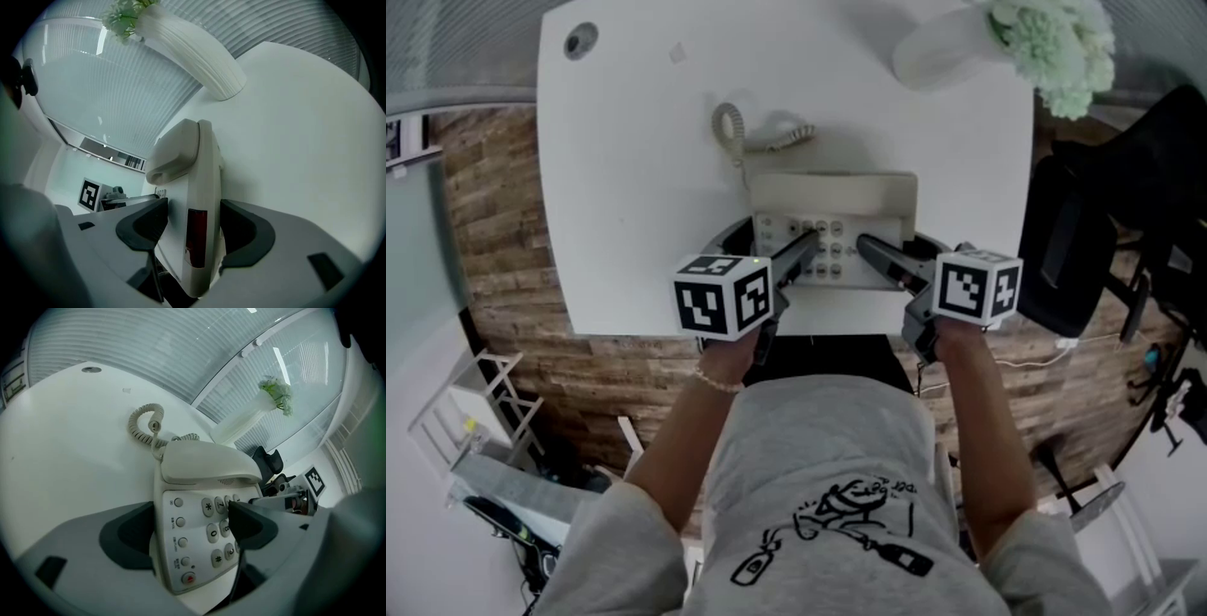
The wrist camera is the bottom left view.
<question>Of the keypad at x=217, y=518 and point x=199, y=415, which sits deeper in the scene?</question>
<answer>I think point x=199, y=415.</answer>
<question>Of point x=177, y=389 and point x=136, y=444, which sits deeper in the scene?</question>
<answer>I think point x=177, y=389.</answer>
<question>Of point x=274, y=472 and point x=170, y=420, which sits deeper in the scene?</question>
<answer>I think point x=274, y=472.</answer>
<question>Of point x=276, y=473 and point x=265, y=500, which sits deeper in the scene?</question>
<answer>I think point x=276, y=473.</answer>
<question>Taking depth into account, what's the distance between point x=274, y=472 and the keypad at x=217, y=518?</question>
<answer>Straight line: 111.3 cm.</answer>
